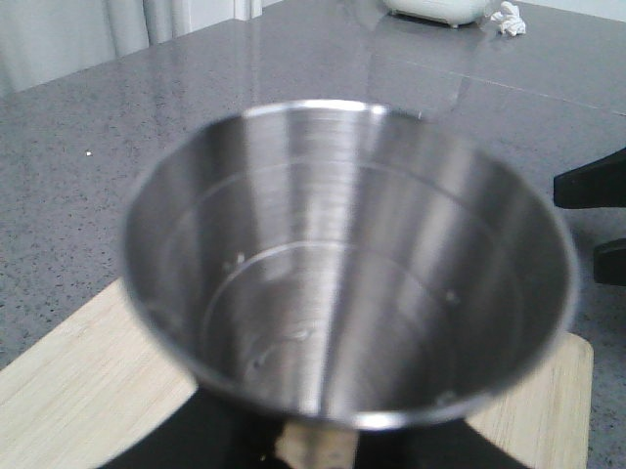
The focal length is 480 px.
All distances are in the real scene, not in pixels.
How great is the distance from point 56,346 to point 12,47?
434mm

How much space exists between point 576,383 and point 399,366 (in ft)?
0.65

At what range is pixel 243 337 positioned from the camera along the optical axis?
0.13 m

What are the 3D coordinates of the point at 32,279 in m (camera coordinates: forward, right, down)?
(0.322, -0.186, 0.043)

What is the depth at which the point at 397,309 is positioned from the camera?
0.14 metres

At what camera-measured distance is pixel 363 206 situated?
13.4 centimetres

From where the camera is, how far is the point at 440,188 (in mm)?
123

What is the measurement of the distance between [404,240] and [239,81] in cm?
53.6

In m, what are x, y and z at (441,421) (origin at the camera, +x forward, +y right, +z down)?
(0.071, 0.019, 0.030)

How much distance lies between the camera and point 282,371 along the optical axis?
13.9 centimetres

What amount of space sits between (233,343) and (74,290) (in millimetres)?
233

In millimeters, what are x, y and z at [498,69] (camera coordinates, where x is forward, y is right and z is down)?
(748, 285, -224)

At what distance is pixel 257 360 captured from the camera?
136mm

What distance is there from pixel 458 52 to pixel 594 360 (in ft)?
2.02

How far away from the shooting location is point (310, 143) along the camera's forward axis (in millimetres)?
126

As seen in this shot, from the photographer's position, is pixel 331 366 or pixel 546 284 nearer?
pixel 546 284

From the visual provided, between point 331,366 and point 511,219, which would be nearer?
point 511,219

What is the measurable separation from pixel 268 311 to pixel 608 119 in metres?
0.65

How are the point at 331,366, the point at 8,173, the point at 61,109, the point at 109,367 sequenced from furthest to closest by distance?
the point at 61,109, the point at 8,173, the point at 109,367, the point at 331,366

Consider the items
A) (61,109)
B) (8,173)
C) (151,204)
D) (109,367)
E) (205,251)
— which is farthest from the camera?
(61,109)

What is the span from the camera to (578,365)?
28.4cm

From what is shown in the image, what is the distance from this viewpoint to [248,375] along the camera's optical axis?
0.13 m

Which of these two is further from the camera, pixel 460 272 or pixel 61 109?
pixel 61 109
